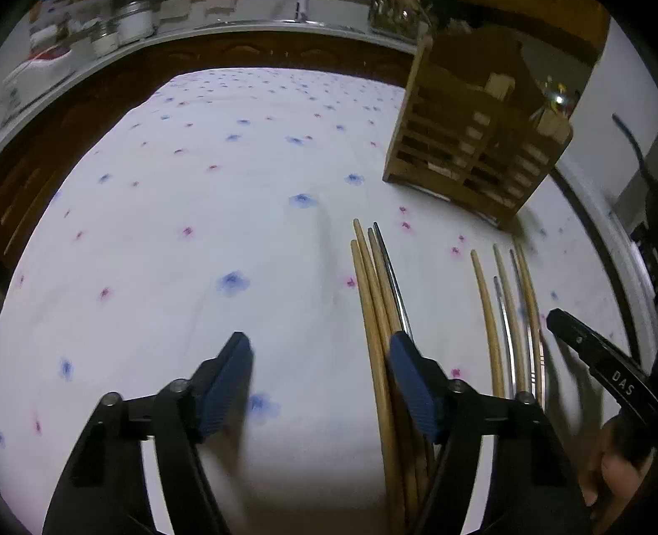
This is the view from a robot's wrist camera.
Question: From the camera's point of view, which is nearer: the spot at pixel (282, 479) or the spot at pixel (222, 91)? Format: JSON
Answer: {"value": "spot at pixel (282, 479)"}

Question: How far away from the viewer does the spot at pixel (362, 424) sit? Use centimetres. Format: JSON
Answer: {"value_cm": 11.4}

Question: What distance separates the spot at pixel (202, 282) from the camera? Use centimetres. Format: JSON
Answer: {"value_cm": 14.0}

Question: Camera distance of the spot at pixel (247, 172)? Use centimetres. Format: JSON
Answer: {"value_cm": 19.7}

Question: From this vantage point, how far off is the spot at pixel (288, 482)? Use centimetres. Format: JSON
Answer: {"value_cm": 9.1}

Question: Depth of the spot at pixel (163, 405) from the viewer? Use centimetres. Format: JSON
Answer: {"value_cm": 5.8}

Question: Straight-line distance, the spot at pixel (163, 405) to the spot at pixel (202, 282)? Use centimetres. Format: JSON
Answer: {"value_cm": 9.1}

